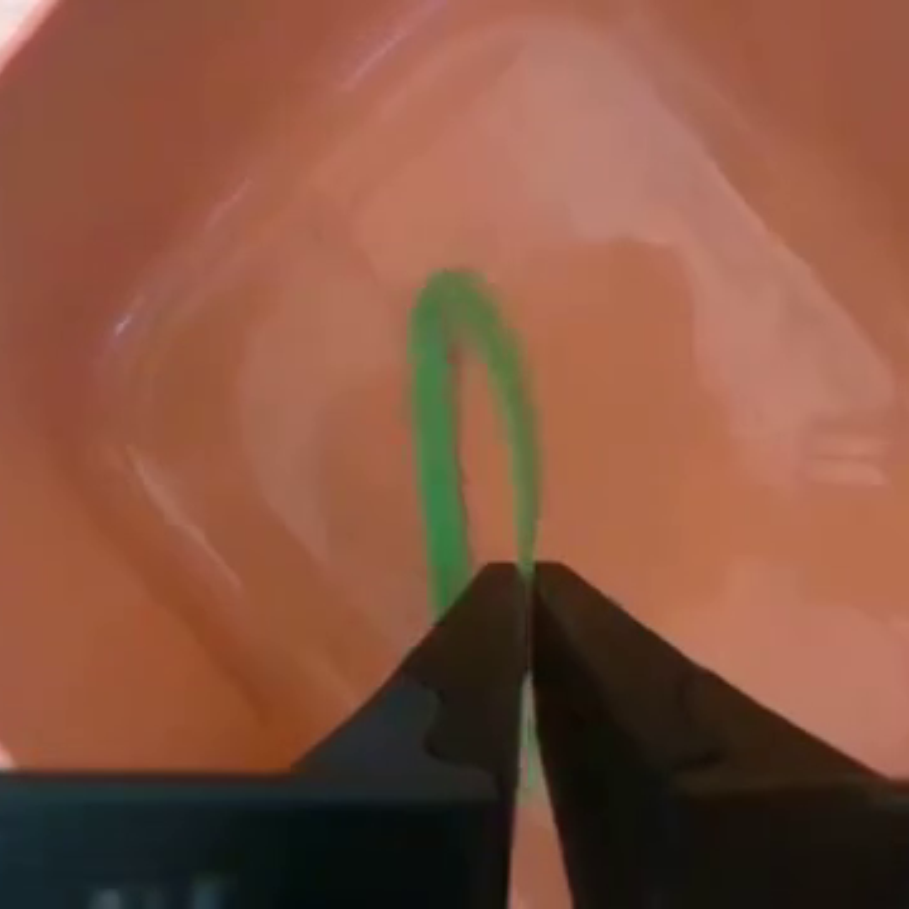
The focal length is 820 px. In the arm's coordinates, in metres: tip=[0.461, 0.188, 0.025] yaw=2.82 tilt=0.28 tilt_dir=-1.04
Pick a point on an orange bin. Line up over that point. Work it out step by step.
Orange bin: at (854, 228)
Spot straight below the gripper: (542, 539)
Offset right in the picture ≈ 0.045 m
Offset up in the picture ≈ 0.049 m
Picture right, in the arm's axes = (cos(yaw), sin(yaw)) = (cos(2.82), sin(2.82)) = (-0.949, 0.316)
Picture up, in the arm's axes = (-sin(yaw), cos(yaw)) = (-0.316, -0.949)
Move = offset right · picture right + offset up · picture up = 0.045 · (-0.949, 0.316) + 0.049 · (-0.316, -0.949) = (-0.058, -0.032) m
Goal = tip + move = (0.461, 0.188) + (-0.058, -0.032) = (0.403, 0.156) m
Length of the move = √((-0.058)² + (-0.032)²) = 0.066 m
Lined up to begin with (within 0.02 m)? 0.066 ≥ 0.02, so no
